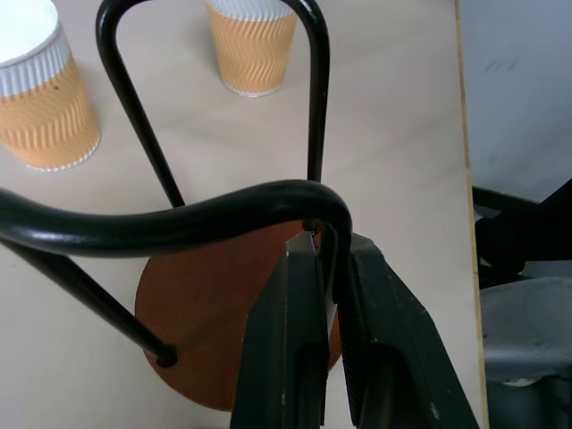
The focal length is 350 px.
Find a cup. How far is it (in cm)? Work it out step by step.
Location: (253, 30)
Edges: (215, 48), (290, 48)
Size in the image = 290 − 215 = 75 px
Real size ≈ 5.5 cm
Depth = focal length × real size / size in the image = 350 × 5.5 / 75 = 25.7 cm
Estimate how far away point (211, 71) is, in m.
0.299
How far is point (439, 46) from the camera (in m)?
0.343
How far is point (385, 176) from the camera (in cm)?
25.4
